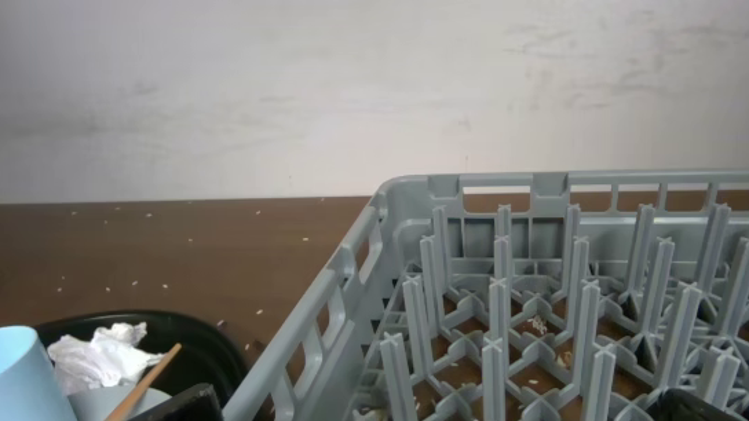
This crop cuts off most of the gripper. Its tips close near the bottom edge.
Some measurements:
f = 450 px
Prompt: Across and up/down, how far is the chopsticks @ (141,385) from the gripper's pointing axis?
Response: left 8.2in; down 5.9in

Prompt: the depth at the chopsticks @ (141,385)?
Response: around 12.3in

